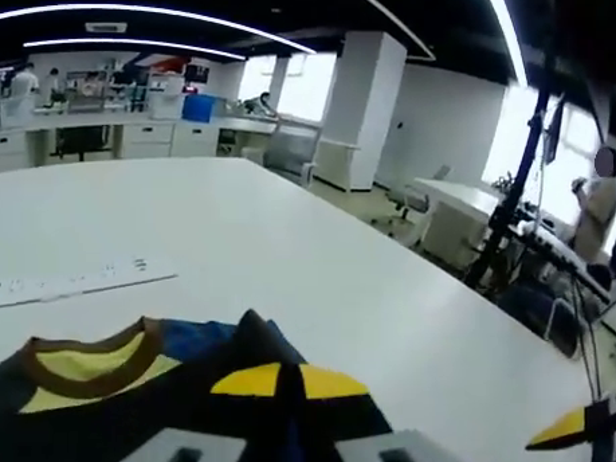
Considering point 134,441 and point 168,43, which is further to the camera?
point 168,43

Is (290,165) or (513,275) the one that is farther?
(290,165)

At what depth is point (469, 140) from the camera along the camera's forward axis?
3.67 metres

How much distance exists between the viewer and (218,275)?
0.33m

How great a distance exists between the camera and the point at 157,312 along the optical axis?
0.804 ft

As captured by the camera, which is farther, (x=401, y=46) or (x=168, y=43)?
(x=168, y=43)

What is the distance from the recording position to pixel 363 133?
3757 millimetres

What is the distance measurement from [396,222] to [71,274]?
3.10m

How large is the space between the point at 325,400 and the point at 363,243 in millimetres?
446

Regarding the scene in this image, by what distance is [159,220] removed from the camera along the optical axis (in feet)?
1.35

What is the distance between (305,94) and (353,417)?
572.5 centimetres

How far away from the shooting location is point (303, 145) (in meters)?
2.53

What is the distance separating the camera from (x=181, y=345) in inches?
8.24

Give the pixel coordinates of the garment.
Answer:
(59, 430)

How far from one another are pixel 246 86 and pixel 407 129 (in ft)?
11.85

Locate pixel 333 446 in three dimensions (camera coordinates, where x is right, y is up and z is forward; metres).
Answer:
(0.008, -0.058, 0.061)

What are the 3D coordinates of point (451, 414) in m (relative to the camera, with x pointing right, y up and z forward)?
(0.143, -0.171, 0.205)

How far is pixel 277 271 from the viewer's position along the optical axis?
368 mm
